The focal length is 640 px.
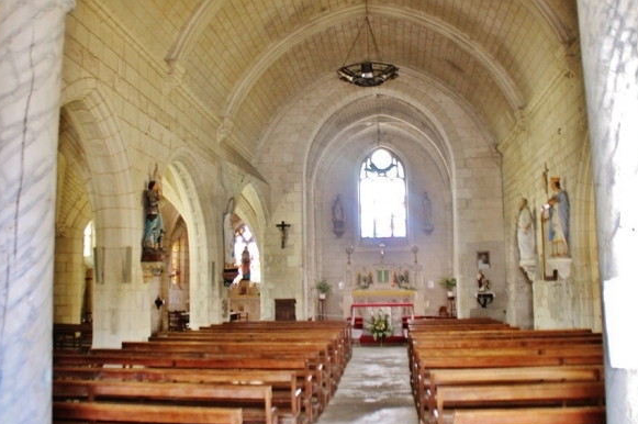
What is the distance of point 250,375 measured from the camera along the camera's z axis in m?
5.51

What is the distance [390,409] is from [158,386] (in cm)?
393

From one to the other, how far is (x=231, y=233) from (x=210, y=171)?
1.47m

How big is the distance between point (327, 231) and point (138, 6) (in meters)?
16.2

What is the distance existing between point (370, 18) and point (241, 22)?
3833mm

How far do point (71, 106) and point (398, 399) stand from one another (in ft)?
18.8

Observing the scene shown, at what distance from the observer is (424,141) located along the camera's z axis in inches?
902

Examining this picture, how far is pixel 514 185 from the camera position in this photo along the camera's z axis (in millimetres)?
15454

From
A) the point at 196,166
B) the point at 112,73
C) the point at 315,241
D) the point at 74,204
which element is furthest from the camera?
the point at 315,241

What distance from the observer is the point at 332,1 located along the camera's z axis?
45.6 feet

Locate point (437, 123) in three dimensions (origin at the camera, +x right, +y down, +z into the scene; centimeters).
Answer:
(323, -241, 1742)

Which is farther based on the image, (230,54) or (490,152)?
(490,152)

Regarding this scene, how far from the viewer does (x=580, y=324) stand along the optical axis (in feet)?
33.2

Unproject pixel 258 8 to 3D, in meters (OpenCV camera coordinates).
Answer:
(-1.18, -3.99, 12.43)

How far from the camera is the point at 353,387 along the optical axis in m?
9.62

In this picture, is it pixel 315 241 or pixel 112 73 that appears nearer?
pixel 112 73

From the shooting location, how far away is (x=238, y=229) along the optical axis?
2743 centimetres

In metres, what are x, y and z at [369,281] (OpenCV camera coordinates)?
(1.90, 2.63, 24.24)

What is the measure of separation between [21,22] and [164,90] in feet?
21.3

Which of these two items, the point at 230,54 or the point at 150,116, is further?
the point at 230,54

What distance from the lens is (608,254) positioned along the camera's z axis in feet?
12.7

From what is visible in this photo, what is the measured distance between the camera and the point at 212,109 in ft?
43.7

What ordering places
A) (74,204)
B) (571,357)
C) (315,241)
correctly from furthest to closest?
(315,241) > (74,204) > (571,357)
